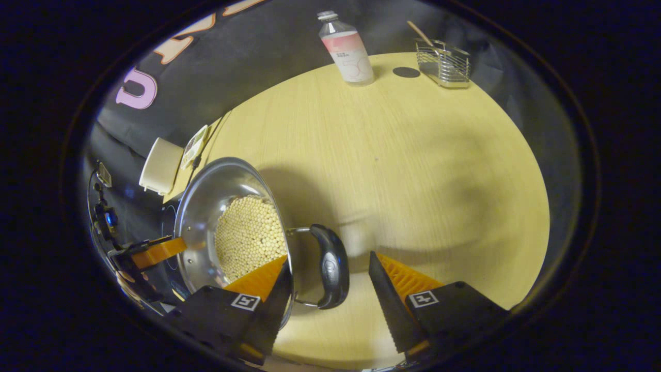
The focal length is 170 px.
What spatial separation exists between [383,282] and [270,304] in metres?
0.077

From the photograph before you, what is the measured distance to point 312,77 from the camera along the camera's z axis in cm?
30.3

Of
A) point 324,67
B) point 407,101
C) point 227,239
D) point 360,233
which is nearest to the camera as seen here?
point 360,233

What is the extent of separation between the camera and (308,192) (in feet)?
0.693

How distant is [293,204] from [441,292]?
195mm

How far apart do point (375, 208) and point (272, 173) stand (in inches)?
6.42

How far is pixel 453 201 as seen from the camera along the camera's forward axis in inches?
5.66

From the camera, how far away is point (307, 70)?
31.3 centimetres

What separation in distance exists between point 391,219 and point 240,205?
0.727 ft

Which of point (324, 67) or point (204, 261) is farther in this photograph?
point (324, 67)

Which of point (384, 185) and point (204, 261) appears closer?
point (384, 185)

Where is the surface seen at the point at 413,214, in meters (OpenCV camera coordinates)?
(0.087, 0.029, 0.158)

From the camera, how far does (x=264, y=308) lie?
0.209 feet

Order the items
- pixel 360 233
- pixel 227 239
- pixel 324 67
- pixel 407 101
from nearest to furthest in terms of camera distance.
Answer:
pixel 360 233
pixel 407 101
pixel 227 239
pixel 324 67

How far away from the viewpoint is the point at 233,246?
0.729 feet

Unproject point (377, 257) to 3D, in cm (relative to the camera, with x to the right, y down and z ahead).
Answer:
(4.2, 6.9, 13.5)

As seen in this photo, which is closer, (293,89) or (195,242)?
(195,242)

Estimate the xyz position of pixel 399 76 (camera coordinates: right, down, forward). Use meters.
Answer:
(0.128, -0.240, 0.217)

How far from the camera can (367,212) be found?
17.7cm

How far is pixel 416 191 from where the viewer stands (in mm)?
163

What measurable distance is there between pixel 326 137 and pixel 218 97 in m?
0.408

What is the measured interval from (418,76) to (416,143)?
184 millimetres

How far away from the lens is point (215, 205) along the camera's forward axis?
242 mm
